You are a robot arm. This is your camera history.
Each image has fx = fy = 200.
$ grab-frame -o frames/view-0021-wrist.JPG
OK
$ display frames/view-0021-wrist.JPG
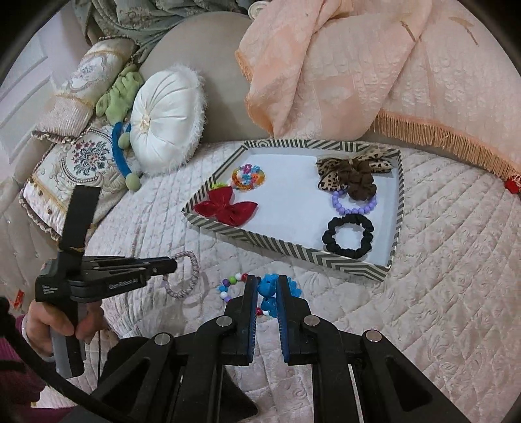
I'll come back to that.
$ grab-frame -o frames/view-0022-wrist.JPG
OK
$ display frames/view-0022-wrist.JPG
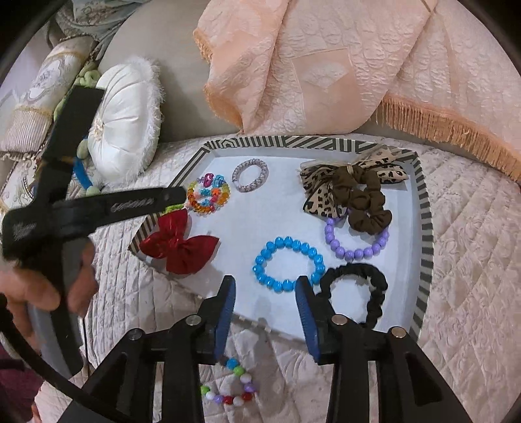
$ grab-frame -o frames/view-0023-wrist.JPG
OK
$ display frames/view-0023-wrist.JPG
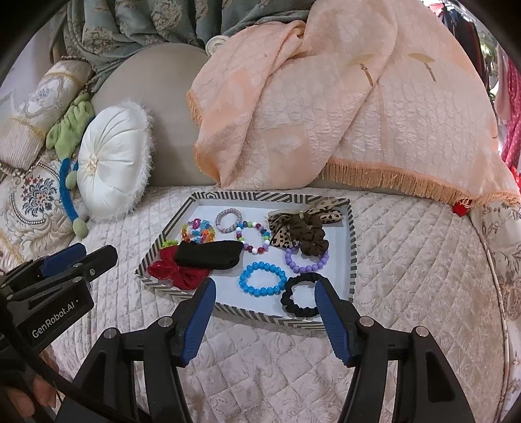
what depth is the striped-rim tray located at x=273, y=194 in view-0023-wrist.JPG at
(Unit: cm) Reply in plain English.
The striped-rim tray located at x=273, y=194 in view-0023-wrist.JPG lies at roughly 37.4 centimeters from the camera.

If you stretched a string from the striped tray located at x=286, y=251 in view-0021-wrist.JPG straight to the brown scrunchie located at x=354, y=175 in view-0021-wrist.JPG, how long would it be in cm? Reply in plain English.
The estimated distance from the brown scrunchie located at x=354, y=175 in view-0021-wrist.JPG to the striped tray located at x=286, y=251 in view-0021-wrist.JPG is 14.8 centimeters.

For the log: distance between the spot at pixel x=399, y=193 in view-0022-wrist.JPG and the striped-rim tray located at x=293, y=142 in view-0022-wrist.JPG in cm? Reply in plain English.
The striped-rim tray located at x=293, y=142 in view-0022-wrist.JPG lies at a distance from the spot at pixel x=399, y=193 in view-0022-wrist.JPG of about 15.4 centimeters.

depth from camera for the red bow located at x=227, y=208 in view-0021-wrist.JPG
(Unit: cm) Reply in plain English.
The z-distance from the camera to the red bow located at x=227, y=208 in view-0021-wrist.JPG is 31.9 centimeters.

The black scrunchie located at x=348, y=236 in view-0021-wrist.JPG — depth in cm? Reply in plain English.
The z-distance from the camera to the black scrunchie located at x=348, y=236 in view-0021-wrist.JPG is 23.8 centimeters.

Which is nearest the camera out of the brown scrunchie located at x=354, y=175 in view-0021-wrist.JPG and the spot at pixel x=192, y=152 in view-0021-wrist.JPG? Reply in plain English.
In the comparison between the brown scrunchie located at x=354, y=175 in view-0021-wrist.JPG and the spot at pixel x=192, y=152 in view-0021-wrist.JPG, the closer to the camera is the brown scrunchie located at x=354, y=175 in view-0021-wrist.JPG.

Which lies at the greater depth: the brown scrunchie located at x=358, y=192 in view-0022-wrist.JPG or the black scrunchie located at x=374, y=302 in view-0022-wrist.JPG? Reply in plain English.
Depth comparison of the brown scrunchie located at x=358, y=192 in view-0022-wrist.JPG and the black scrunchie located at x=374, y=302 in view-0022-wrist.JPG: the farther is the brown scrunchie.

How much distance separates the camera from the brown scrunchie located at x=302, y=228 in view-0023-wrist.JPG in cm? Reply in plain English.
Along the camera's viewing axis, the brown scrunchie located at x=302, y=228 in view-0023-wrist.JPG is 31.5 centimeters out.

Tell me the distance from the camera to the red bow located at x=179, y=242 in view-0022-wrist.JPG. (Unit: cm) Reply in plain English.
The camera's distance to the red bow located at x=179, y=242 in view-0022-wrist.JPG comes out to 22.6 centimeters.

